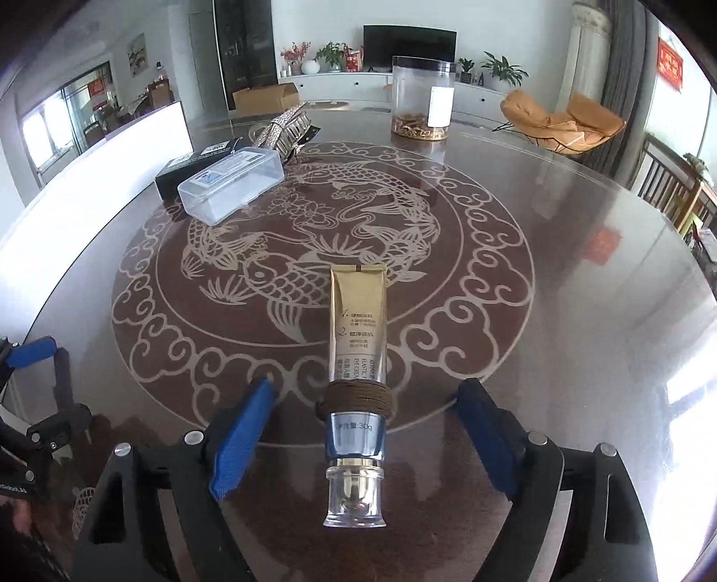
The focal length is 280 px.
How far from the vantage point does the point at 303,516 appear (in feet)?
0.29

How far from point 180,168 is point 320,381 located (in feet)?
0.90

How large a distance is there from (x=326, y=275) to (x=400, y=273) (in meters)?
0.04

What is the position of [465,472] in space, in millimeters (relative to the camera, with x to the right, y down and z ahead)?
(44, 71, 98)

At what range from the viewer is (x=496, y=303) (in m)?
0.15

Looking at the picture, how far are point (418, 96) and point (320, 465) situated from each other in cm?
38.9

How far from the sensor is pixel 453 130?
359 mm

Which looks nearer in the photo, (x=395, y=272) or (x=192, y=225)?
(x=395, y=272)

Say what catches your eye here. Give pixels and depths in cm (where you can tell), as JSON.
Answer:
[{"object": "clear round plastic jar", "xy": [423, 98]}, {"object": "large round dark-brown wooden table", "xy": [582, 277], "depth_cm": 16.6}]

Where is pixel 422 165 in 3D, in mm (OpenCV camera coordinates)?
(63, -151, 261)

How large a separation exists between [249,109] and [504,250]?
305.2 centimetres

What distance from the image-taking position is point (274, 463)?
101 mm

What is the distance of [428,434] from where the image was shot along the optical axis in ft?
0.36

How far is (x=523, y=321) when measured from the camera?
0.14 metres

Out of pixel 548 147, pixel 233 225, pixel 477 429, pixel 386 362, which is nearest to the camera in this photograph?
pixel 477 429

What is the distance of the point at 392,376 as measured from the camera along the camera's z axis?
0.413 feet

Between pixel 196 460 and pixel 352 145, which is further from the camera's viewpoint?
pixel 352 145

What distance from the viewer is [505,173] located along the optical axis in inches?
10.46
